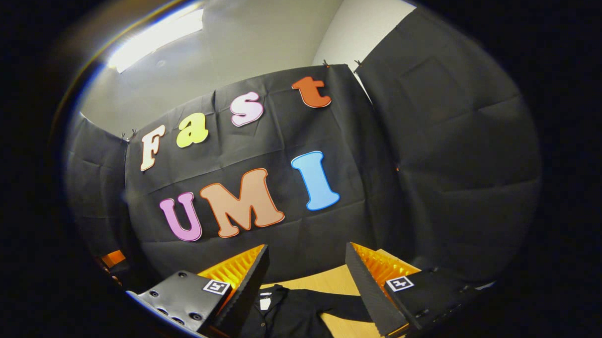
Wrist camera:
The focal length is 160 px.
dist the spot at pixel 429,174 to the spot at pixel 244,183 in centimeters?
~89.2 centimetres
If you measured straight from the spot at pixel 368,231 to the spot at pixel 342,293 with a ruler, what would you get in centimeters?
~36.6 centimetres
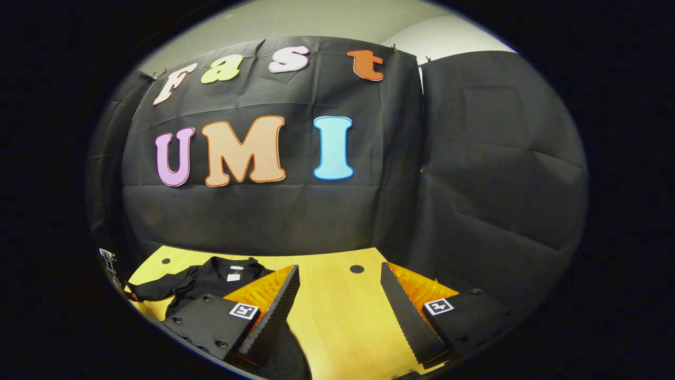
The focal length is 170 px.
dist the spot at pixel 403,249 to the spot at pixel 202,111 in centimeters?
~127.2 centimetres
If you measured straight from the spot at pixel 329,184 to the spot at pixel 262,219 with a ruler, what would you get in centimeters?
~30.5 centimetres
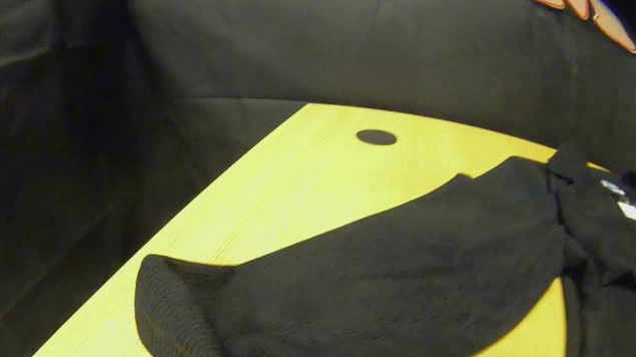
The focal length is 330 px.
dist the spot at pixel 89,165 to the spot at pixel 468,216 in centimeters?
~55.2 centimetres
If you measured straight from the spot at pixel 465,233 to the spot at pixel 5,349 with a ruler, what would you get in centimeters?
~58.8 centimetres
